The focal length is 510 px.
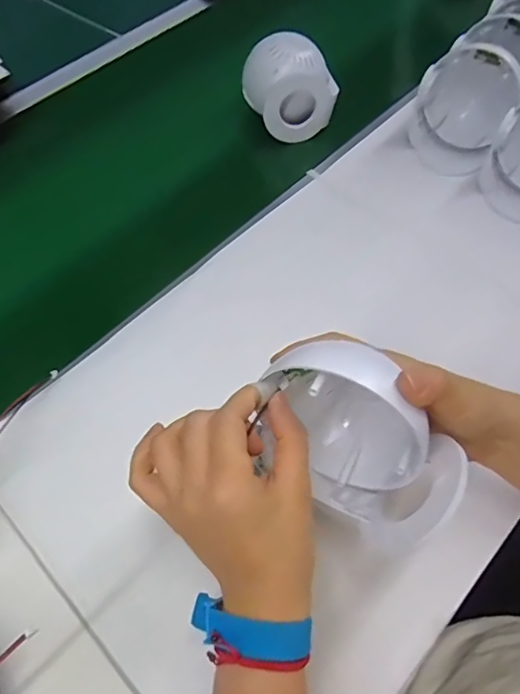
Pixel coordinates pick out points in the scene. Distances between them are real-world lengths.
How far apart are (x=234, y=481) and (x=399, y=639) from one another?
0.681ft

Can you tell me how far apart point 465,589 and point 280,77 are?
0.567 meters

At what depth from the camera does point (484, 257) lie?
1.834 ft

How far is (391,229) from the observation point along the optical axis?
0.594m

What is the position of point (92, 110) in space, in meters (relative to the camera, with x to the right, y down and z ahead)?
(-0.275, -0.388, 0.841)

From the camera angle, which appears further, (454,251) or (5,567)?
(454,251)

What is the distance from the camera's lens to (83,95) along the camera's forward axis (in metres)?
0.832

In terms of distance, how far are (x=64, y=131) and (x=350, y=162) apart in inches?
18.67

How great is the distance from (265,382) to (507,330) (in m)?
0.327

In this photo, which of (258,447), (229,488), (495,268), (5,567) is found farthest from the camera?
(495,268)

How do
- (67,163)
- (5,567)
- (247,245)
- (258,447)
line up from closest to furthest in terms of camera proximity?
1. (258,447)
2. (5,567)
3. (247,245)
4. (67,163)

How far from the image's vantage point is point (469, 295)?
0.543 metres

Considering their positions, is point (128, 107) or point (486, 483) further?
point (128, 107)

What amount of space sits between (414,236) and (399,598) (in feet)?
1.246

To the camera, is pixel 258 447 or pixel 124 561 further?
pixel 124 561

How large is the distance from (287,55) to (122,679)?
0.647 metres

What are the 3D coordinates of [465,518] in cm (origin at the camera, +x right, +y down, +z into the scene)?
(16.1, 13.5, 40.2)

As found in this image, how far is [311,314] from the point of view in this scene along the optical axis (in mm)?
598

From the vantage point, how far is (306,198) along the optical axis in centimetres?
62.5

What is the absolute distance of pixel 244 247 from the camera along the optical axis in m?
0.614

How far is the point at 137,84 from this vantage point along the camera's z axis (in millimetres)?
860

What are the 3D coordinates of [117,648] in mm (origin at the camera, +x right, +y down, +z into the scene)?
(-103, 219, 372)

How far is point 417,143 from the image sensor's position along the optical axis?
63.3 cm
